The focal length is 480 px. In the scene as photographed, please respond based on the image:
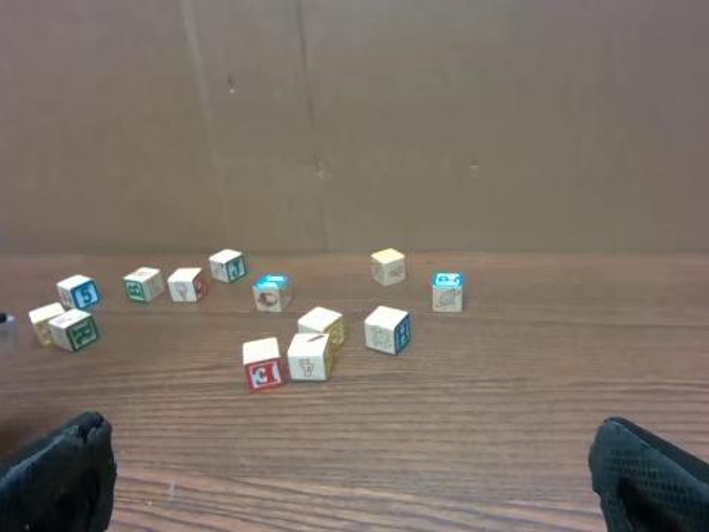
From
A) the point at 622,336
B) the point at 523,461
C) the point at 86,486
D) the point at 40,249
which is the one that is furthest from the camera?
the point at 40,249

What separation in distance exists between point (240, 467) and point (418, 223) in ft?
1.225

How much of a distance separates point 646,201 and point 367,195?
32.7 cm

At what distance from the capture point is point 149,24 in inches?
21.97

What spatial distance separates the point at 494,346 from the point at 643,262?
256 mm

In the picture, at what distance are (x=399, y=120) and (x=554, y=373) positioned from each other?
0.324m

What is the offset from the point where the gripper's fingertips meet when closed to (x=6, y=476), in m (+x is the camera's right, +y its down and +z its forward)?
(-0.050, -0.005, -0.028)

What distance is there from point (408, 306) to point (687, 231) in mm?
345

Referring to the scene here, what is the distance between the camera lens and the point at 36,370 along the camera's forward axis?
0.460 meters

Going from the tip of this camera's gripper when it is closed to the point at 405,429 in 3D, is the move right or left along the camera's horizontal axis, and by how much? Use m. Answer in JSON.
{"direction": "right", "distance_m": 0.036}

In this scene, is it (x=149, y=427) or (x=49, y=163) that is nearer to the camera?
(x=149, y=427)

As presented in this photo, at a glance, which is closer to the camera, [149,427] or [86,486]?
[86,486]

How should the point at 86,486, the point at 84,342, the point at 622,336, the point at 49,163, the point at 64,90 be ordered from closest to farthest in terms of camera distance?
the point at 86,486 < the point at 622,336 < the point at 84,342 < the point at 64,90 < the point at 49,163

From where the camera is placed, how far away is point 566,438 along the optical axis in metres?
0.327

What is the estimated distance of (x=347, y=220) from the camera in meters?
0.625

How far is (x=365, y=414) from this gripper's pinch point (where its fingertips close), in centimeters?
28.4

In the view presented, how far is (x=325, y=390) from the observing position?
1.305ft

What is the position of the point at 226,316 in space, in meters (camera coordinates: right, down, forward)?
(-0.138, 0.055, 0.522)

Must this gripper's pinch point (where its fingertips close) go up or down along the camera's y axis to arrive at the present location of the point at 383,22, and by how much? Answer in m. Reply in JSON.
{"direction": "up", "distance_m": 0.295}

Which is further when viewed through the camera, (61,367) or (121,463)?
(61,367)

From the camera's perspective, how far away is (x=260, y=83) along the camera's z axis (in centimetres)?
56.5

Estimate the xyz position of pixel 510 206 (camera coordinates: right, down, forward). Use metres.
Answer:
(0.189, -0.073, 0.576)

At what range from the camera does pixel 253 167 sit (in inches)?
24.24

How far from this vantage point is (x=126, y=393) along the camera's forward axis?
0.415m

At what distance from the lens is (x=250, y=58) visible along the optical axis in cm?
55.4

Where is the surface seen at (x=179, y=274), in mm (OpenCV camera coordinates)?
(-204, 9, 562)

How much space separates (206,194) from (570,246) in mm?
476
